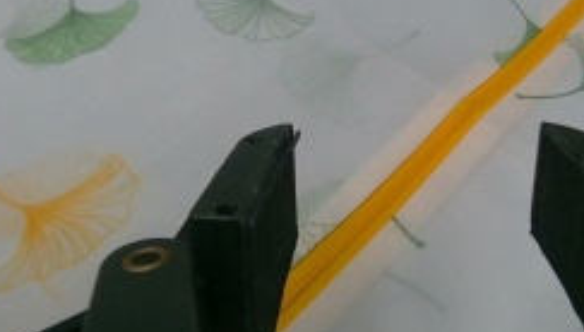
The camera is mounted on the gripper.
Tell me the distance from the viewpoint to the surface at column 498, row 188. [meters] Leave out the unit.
0.172
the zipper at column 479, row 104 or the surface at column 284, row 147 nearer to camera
surface at column 284, row 147
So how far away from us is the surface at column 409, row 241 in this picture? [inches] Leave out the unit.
6.5
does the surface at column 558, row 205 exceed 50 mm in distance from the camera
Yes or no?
Yes.
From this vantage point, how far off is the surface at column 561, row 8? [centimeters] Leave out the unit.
22.0
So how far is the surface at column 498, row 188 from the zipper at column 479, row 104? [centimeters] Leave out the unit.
3.8
